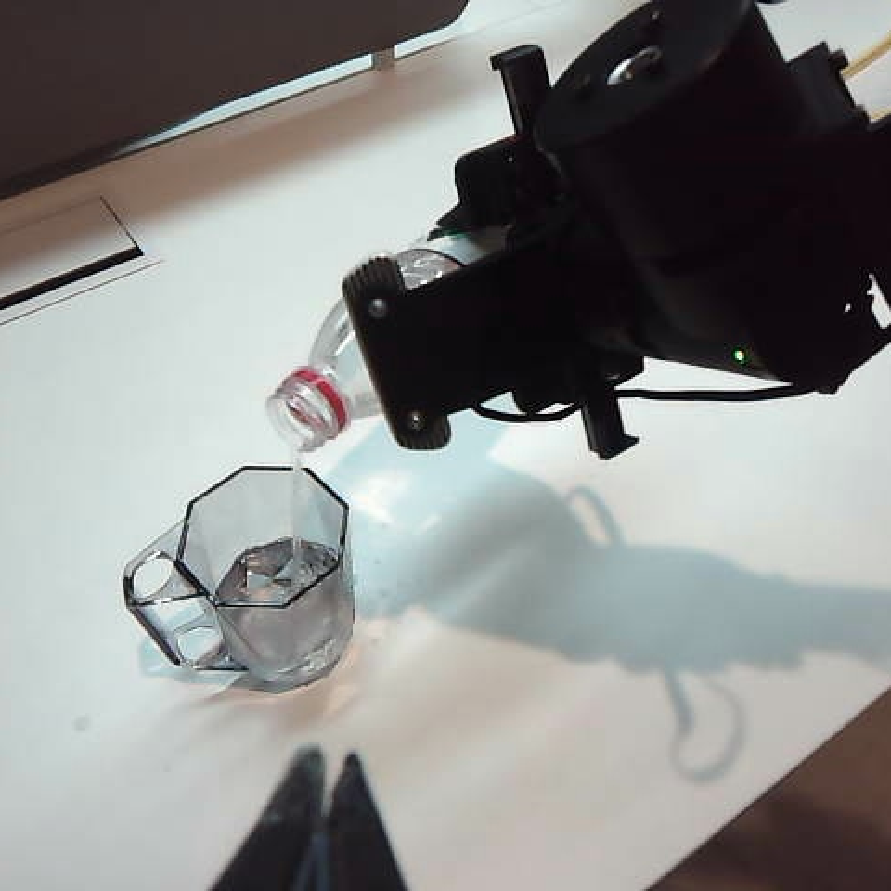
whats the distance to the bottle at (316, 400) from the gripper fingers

about 25.1 cm

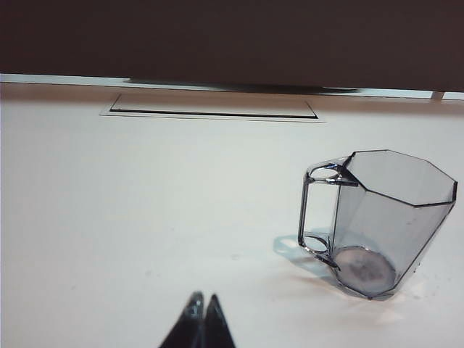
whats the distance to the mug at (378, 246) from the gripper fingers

about 18.6 cm

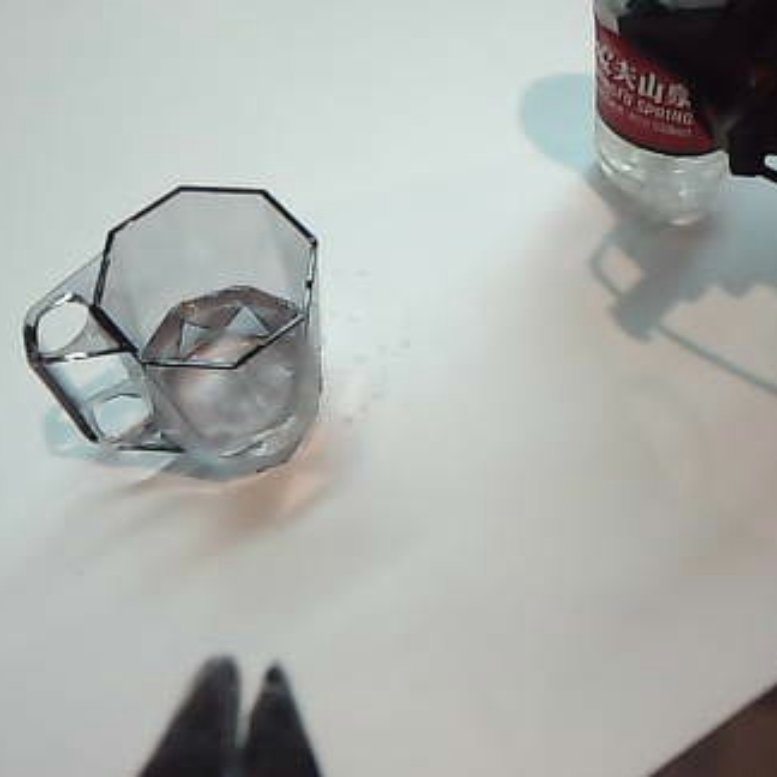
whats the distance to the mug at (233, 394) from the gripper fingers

about 29.7 cm

